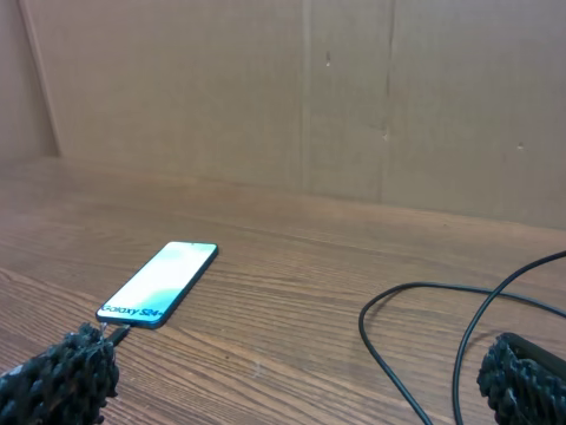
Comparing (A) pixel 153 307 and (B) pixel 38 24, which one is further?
(B) pixel 38 24

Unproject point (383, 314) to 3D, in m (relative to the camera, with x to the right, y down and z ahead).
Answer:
(0.103, 0.104, 0.383)

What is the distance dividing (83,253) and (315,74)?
43.4cm

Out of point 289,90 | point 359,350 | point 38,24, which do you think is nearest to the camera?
point 359,350

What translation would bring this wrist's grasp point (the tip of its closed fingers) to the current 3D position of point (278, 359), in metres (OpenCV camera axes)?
(-0.009, 0.096, 0.245)

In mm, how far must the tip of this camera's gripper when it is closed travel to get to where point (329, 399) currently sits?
234

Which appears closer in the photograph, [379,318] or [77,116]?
[379,318]

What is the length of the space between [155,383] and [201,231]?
276 millimetres

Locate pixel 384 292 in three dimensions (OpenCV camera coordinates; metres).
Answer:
(0.112, 0.087, 0.412)

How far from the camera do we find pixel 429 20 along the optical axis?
51.1 cm

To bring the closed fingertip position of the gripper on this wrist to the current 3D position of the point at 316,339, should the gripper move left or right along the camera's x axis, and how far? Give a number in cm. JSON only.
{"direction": "right", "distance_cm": 2.6}

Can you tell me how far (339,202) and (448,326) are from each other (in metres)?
0.322

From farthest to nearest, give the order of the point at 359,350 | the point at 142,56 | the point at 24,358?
1. the point at 142,56
2. the point at 24,358
3. the point at 359,350

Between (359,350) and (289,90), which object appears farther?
(289,90)

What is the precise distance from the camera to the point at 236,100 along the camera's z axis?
0.699 metres

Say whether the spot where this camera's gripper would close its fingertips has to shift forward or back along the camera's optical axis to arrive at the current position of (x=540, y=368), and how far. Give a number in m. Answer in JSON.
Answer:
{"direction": "back", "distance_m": 0.021}

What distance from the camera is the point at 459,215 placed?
0.573m

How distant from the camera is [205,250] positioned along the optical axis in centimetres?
50.5

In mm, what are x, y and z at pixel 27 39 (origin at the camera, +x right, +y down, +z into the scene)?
(-582, -395, 905)

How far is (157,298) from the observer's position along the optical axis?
1.388 feet

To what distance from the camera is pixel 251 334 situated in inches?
14.61

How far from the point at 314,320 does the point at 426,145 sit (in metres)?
0.338

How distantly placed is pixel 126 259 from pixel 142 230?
0.084 m

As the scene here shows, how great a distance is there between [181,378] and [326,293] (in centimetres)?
17.0

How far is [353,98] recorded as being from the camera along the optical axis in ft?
1.965

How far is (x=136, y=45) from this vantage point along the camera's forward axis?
2.495 feet

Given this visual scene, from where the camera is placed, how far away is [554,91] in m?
0.470
